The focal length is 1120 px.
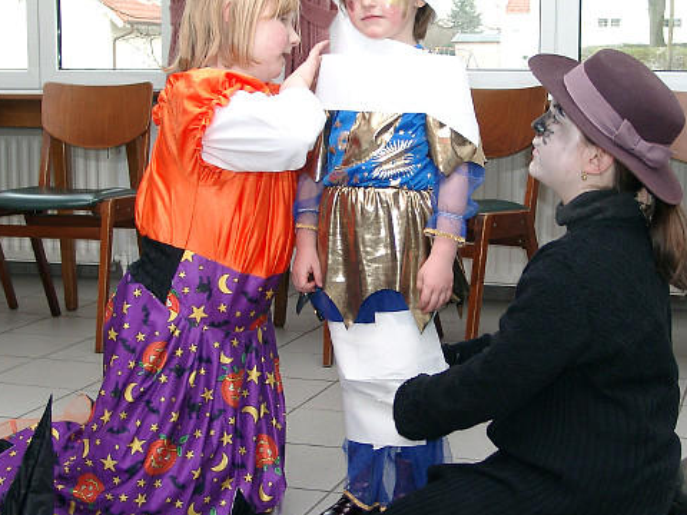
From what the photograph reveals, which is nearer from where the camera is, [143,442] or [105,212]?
[143,442]

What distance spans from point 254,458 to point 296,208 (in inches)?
18.6

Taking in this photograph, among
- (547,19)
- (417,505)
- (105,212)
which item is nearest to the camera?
(417,505)

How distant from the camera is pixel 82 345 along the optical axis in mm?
3678

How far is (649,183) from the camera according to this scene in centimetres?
172

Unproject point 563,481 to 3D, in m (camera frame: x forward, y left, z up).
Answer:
(1.75, -0.35, -0.35)

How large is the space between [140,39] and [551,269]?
12.0 feet

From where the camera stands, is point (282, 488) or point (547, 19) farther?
point (547, 19)

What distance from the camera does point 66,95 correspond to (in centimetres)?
423

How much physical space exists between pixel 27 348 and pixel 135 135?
0.92 metres

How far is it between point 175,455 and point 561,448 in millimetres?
696

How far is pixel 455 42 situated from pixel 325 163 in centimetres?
267

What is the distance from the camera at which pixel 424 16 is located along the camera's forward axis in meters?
2.06

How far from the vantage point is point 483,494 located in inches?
70.5

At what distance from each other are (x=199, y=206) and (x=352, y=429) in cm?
49

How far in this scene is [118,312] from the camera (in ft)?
6.77

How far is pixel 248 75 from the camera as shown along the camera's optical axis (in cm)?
204

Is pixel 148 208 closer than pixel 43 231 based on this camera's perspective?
Yes

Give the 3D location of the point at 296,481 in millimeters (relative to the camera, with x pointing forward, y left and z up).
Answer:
(2371, 99, -475)

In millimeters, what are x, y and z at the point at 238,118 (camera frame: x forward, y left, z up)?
(1912, 180, 239)

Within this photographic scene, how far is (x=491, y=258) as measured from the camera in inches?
173

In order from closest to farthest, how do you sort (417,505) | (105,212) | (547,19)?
(417,505)
(105,212)
(547,19)

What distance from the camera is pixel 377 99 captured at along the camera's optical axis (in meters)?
1.98
